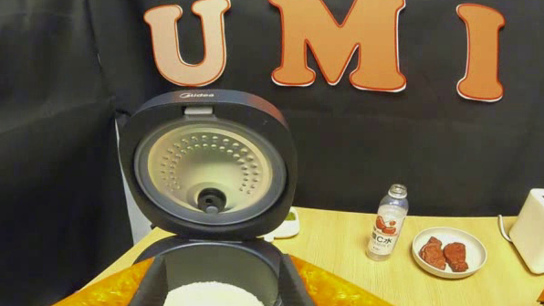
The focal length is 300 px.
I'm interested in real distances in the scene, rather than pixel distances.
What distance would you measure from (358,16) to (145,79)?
793 mm

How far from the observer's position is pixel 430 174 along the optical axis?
747 millimetres

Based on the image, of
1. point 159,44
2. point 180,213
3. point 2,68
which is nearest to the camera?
point 180,213

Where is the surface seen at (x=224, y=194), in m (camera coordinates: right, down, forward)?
(-0.065, 0.066, 0.405)

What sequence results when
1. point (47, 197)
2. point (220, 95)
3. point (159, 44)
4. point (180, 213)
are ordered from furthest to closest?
point (159, 44) > point (47, 197) > point (180, 213) > point (220, 95)

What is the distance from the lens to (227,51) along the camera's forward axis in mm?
815

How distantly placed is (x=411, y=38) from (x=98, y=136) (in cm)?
110.6

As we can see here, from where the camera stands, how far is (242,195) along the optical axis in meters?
0.404

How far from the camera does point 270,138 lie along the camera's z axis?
323 mm

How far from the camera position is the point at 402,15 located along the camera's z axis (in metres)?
0.620

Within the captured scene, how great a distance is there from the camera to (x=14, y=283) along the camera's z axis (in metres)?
0.548

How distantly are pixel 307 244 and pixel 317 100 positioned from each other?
0.421 meters

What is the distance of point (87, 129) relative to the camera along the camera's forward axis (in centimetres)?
89.8

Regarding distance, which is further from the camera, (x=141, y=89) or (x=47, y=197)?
(x=141, y=89)

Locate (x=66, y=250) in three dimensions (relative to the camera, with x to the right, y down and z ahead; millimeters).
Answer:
(-721, 419, 808)

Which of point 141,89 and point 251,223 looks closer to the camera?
point 251,223

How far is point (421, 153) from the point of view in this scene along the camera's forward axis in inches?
29.05

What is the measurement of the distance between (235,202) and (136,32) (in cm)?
90.0

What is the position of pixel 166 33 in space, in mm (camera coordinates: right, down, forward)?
(-344, -464, 866)

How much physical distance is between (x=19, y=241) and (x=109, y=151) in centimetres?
56.4

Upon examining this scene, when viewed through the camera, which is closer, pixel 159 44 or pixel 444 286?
pixel 444 286

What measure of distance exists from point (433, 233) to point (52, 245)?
116.2 cm

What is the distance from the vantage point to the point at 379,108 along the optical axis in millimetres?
731
